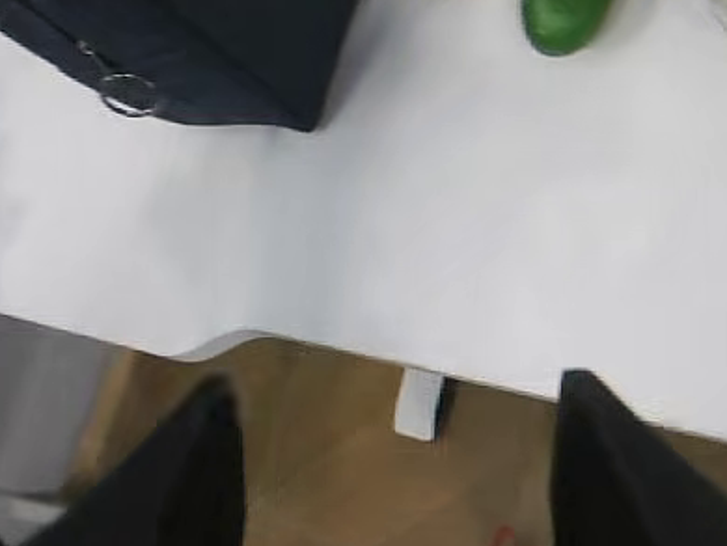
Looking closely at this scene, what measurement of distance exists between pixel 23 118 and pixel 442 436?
2.497ft

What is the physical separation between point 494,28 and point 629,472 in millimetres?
377

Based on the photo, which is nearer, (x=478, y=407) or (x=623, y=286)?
(x=623, y=286)

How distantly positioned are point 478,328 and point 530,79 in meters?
0.12

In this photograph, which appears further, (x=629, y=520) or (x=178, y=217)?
(x=178, y=217)

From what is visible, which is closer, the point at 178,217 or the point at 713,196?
the point at 713,196

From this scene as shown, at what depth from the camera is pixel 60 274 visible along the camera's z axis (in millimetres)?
570

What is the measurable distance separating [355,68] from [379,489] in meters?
0.89

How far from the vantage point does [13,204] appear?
62.0cm

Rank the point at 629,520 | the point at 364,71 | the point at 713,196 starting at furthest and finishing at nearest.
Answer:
the point at 364,71 > the point at 713,196 > the point at 629,520

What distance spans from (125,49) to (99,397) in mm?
1277

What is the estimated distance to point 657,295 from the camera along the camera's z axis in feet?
1.17

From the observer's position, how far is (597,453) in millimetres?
95

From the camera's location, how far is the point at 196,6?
413 millimetres

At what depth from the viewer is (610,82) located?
394 millimetres

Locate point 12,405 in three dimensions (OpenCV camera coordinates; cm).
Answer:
(-54.6, 20.5, 146.4)

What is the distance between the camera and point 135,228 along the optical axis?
0.54 meters

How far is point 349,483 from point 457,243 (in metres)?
0.95

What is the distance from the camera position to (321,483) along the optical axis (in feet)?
4.38

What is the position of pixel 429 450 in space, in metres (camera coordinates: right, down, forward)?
(0.090, 0.240, 1.244)

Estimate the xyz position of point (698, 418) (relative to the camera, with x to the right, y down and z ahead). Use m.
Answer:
(0.123, 0.053, 0.334)

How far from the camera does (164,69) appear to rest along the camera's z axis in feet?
1.43

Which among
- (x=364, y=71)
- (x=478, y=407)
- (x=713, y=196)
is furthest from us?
(x=478, y=407)
